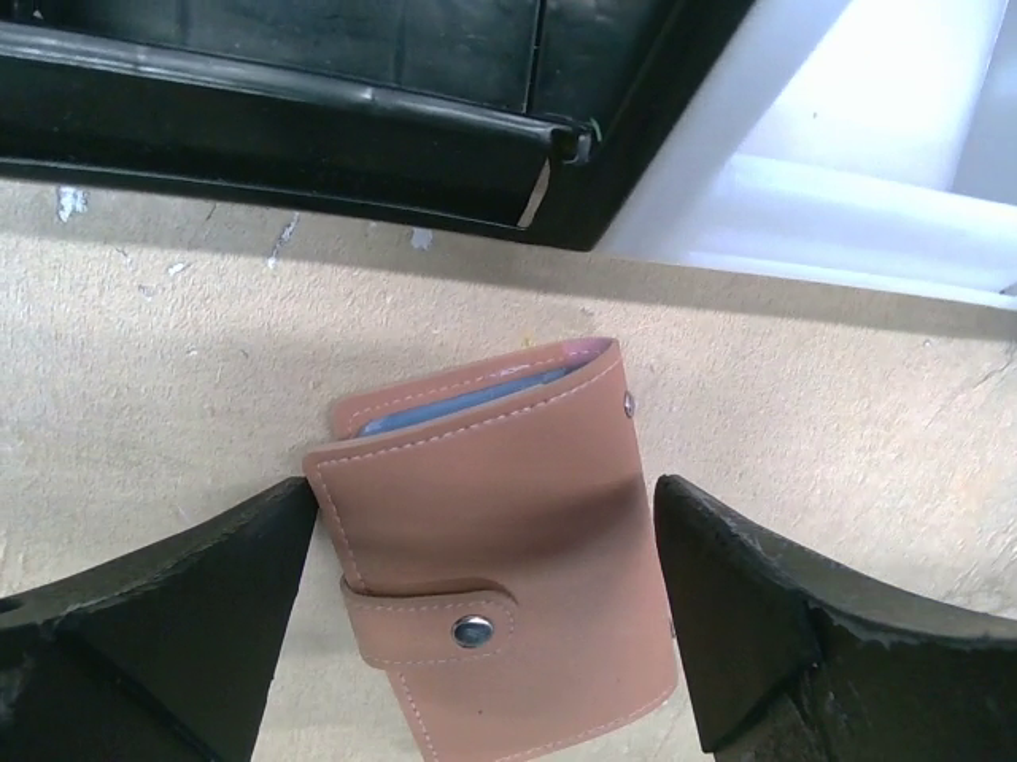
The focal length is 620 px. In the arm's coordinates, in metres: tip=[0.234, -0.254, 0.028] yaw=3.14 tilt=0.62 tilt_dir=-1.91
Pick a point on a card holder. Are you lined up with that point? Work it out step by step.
Card holder: pixel (488, 524)
Going straight down, the gripper lands at: (482, 490)
Offset right in the image ≈ 0.000 m
Offset up in the image ≈ -0.005 m
Image right, in the arm's axes = (cos(yaw), sin(yaw)) = (cos(3.14), sin(3.14)) = (-1.000, 0.002)
Image up, in the arm's axes = (-sin(yaw), cos(yaw)) = (-0.002, -1.000)
Move = offset right × image right + offset up × image up = 0.000 × (-1.000, 0.002) + (-0.005) × (-0.002, -1.000) = (0.000, 0.005) m
New position = tip + move = (0.234, -0.254) + (0.000, 0.005) = (0.234, -0.249) m
Length of the move = √(0.000² + 0.005²) = 0.005 m
Lined up (within 0.02 m)? 0.005 < 0.02, so yes
